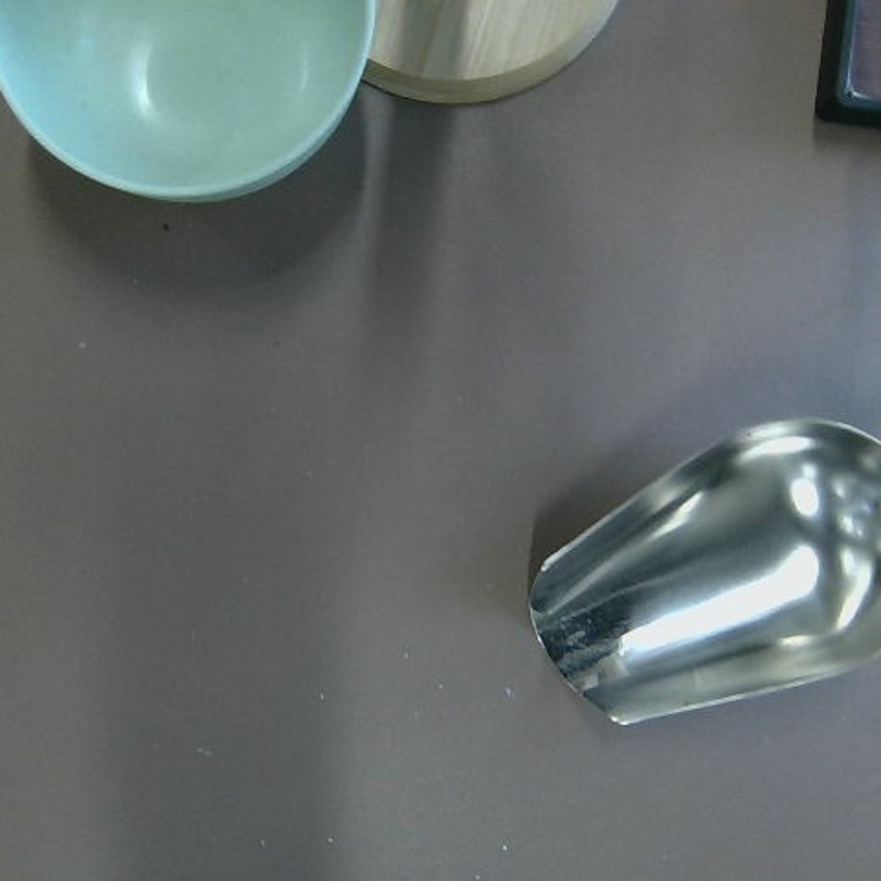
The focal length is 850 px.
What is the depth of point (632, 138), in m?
0.35
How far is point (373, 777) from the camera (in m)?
0.34
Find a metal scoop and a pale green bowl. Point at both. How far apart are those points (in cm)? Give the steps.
Metal scoop: pixel (771, 564), depth ≈ 32.4 cm
Pale green bowl: pixel (173, 100), depth ≈ 33.7 cm
Offset across the image ≈ 29.5 cm
Depth offset = 33.7 - 32.4 = 1.3 cm
Distance = √(offset across the image² + depth offset²) = √(29.5² + 1.3²) = 29.5 cm
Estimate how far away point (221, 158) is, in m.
0.33
